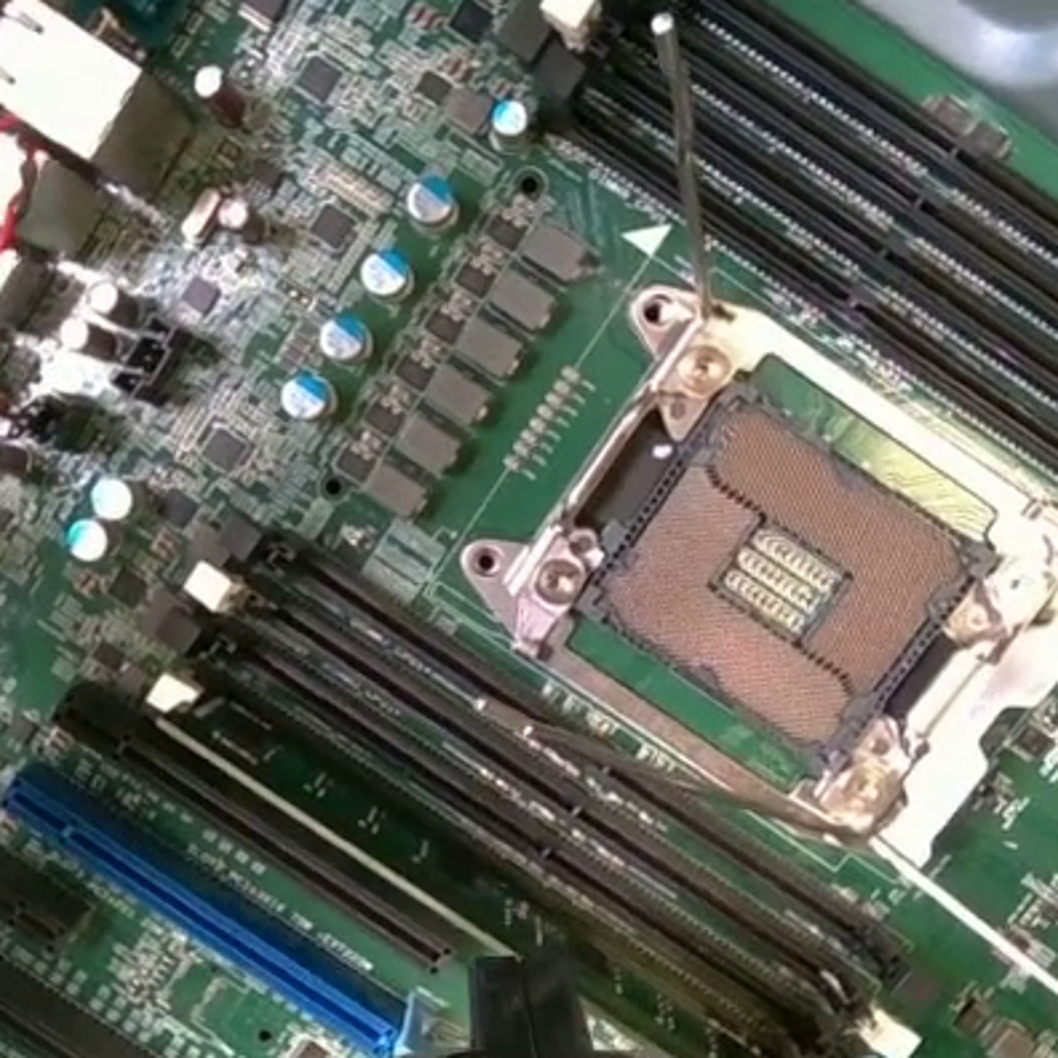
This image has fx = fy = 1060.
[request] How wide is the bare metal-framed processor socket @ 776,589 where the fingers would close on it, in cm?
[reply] From the image, the width of the bare metal-framed processor socket @ 776,589 is estimated at 8.6 cm.
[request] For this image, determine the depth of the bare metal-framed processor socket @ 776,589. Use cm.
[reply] The image puts the bare metal-framed processor socket @ 776,589 at a depth of 19.8 cm.
